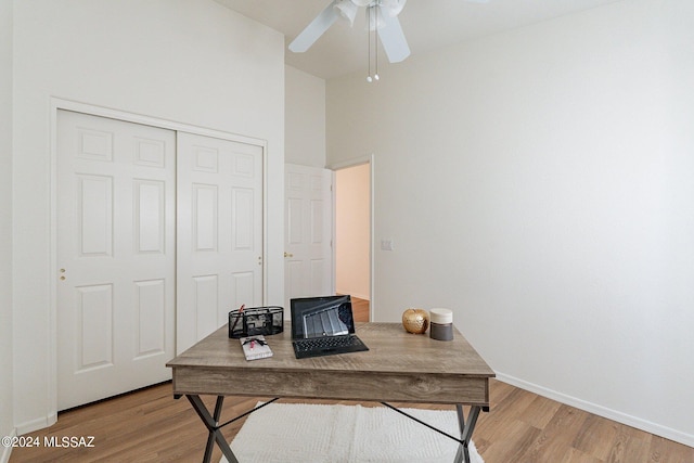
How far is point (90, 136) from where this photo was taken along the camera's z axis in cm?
220

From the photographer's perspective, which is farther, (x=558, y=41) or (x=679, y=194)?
(x=558, y=41)

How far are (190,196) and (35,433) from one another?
5.66 feet

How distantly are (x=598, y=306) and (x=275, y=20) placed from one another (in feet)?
11.2

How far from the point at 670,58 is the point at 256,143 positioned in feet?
9.83

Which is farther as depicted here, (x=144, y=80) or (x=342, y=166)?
(x=342, y=166)

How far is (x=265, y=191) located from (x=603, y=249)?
2709mm

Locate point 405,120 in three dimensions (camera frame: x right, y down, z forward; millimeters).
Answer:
(598, -1140, 3391)

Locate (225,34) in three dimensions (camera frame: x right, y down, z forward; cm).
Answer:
(-102, -165, 275)

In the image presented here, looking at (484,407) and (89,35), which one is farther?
(89,35)

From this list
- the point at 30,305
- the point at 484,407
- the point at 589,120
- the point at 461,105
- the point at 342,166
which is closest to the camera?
the point at 484,407

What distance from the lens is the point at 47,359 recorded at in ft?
6.58

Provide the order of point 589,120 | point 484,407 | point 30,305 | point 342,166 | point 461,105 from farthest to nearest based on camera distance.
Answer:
point 342,166 > point 461,105 > point 589,120 > point 30,305 > point 484,407

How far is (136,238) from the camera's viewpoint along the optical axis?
2396 millimetres

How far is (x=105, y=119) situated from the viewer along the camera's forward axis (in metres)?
2.25

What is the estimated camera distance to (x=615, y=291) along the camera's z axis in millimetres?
2234

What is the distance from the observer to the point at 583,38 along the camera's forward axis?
2344 mm

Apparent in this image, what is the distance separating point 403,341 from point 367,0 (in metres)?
1.77

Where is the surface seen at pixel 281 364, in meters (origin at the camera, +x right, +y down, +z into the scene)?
(-0.25, 0.52, 1.27)

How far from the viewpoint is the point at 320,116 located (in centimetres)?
413

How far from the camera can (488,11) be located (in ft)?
8.30

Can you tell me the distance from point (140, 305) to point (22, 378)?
0.70 metres

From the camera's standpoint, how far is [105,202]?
2268 mm
